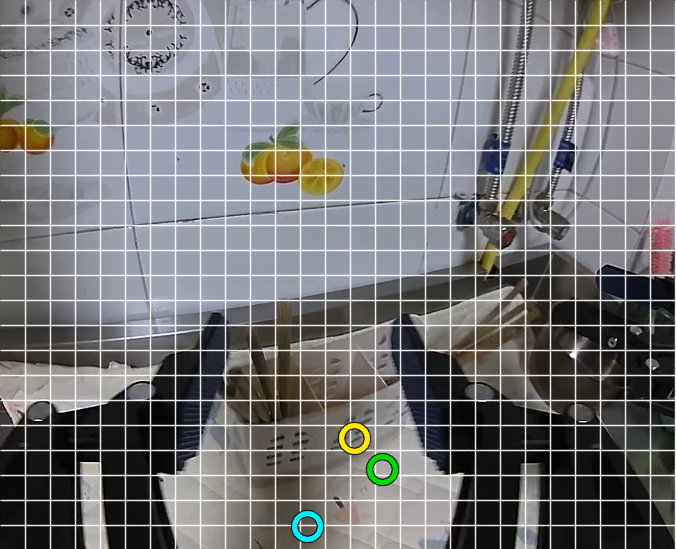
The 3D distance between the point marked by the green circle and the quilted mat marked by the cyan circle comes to 10.5 centimeters.
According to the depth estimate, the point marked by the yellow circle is 32.7 centimeters from the camera.
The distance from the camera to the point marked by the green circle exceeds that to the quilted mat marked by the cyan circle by 6.5 centimeters.
